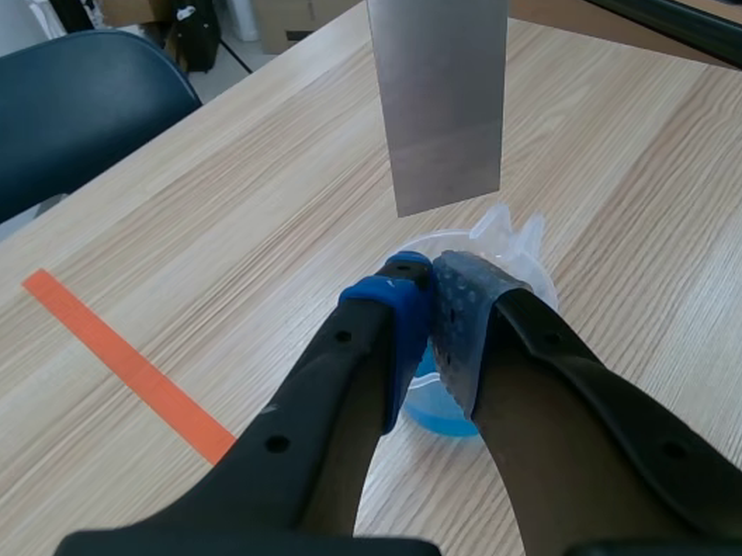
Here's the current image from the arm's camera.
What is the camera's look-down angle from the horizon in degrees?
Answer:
49
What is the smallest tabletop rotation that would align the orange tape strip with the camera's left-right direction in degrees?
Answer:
40
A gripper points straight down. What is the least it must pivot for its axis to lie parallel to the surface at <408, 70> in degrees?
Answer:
1
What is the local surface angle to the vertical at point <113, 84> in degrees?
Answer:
34
